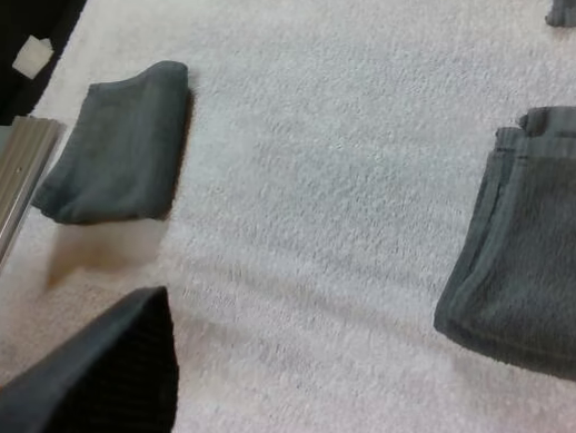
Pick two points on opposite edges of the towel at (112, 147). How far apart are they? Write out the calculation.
Physical size ≈ 13.6 cm
Edges: (98, 222), (126, 80)
Size in pixels = √((126 - 98)² + (222 - 80)²) = 145 px
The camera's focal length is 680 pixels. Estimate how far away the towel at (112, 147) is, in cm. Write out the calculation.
Depth = focal length × physical size / size in pixels = 680 × 13.6 / 145 = 63.8 cm
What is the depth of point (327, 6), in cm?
58.7
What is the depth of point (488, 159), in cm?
43.9
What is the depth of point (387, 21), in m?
0.54
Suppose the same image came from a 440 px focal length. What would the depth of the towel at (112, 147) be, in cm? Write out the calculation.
Depth = focal length × physical size / size in pixels = 440 × 13.6 / 145 = 41.3 cm
